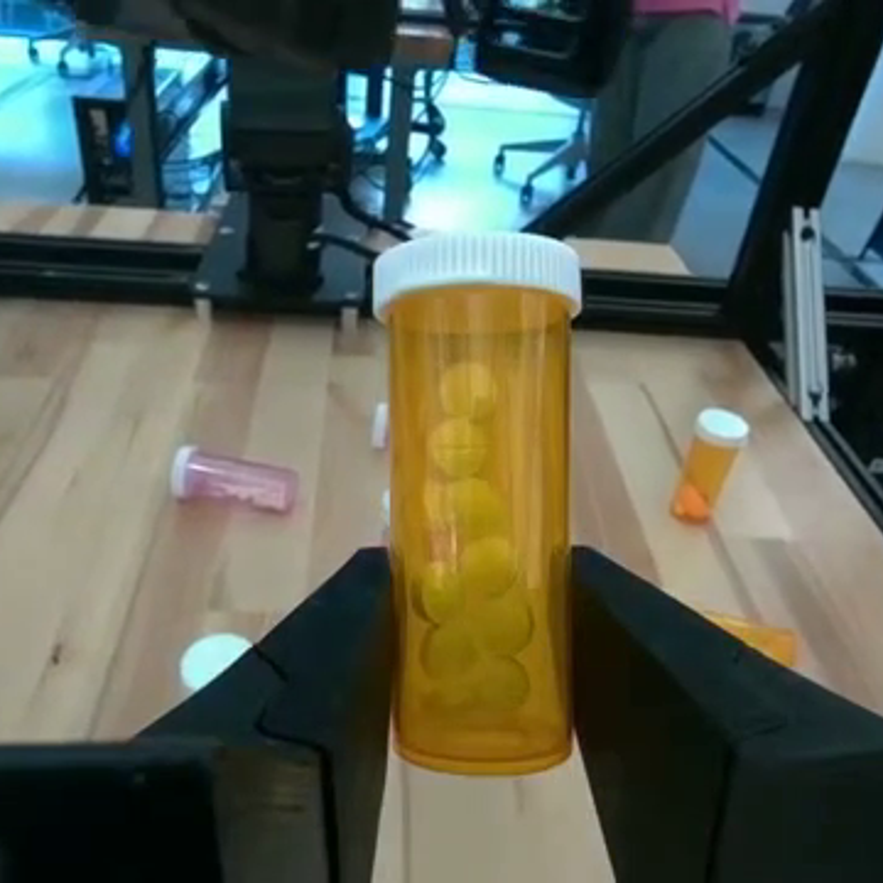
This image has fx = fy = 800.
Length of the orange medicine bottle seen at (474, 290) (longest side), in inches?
approximately 2.5 in
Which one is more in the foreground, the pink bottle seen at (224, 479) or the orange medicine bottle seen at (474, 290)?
the orange medicine bottle
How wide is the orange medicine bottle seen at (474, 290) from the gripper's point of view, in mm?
approximately 21 mm
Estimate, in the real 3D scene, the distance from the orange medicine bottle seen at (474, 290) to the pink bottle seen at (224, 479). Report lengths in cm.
approximately 33.6 cm
